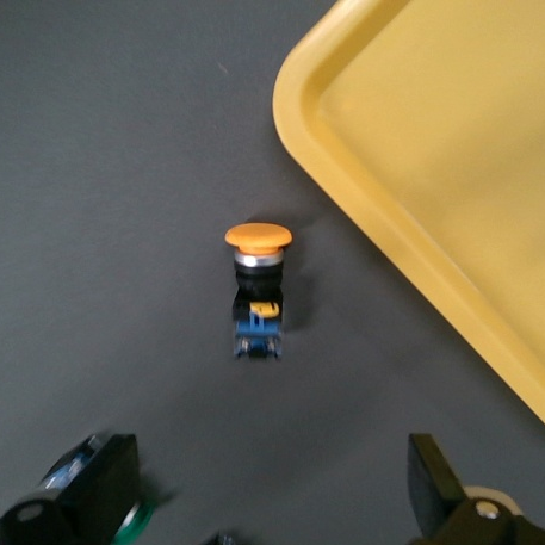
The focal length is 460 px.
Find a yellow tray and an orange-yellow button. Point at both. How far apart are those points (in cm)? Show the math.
Yellow tray: pixel (490, 136), depth: about 26.7 cm
Orange-yellow button: pixel (252, 237), depth: about 25.4 cm
Difference across the image: about 15.0 cm
Depth difference = 26.7 - 25.4 = 1.3 cm
Straight-line distance = sqrt(difference across the image^2 + depth difference^2) = sqrt(15.0^2 + 1.3^2) = 15.1 cm
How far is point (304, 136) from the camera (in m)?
0.24
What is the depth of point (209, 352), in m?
0.31
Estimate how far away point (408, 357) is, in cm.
31.5
